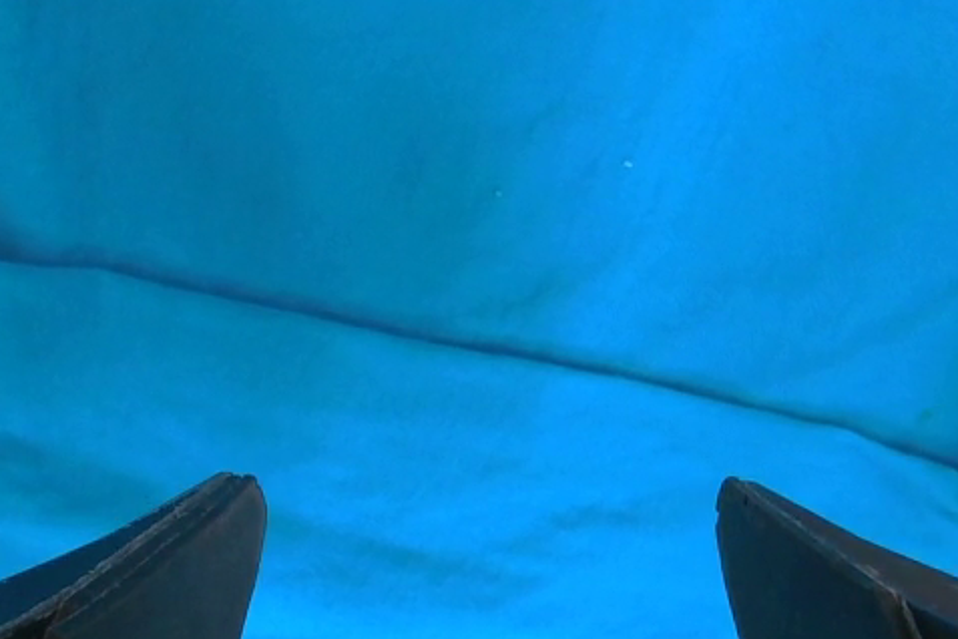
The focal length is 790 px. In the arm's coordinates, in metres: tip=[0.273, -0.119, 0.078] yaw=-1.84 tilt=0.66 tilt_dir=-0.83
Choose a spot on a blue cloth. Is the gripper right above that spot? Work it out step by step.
Blue cloth: at (493, 230)
Spot straight below the gripper: (394, 390)
Error right in the picture ≈ 0.027 m
Error up in the picture ≈ 0.040 m
Picture right, in the arm's axes = (cos(yaw), sin(yaw)) = (cos(-1.84), sin(-1.84)) = (-0.266, -0.964)
Picture up, in the arm's axes = (-sin(yaw), cos(yaw)) = (0.964, -0.266)
Move = error right × picture right + error up × picture up = 0.027 × (-0.266, -0.964) + 0.040 × (0.964, -0.266) = (0.031, -0.037) m
Target = tip + move = (0.273, -0.119) + (0.031, -0.037) = (0.304, -0.156) m
Length of the move = √(0.031² + (-0.037)²) = 0.048 m
Lined up (within 0.02 m)? 0.048 ≥ 0.02, so no
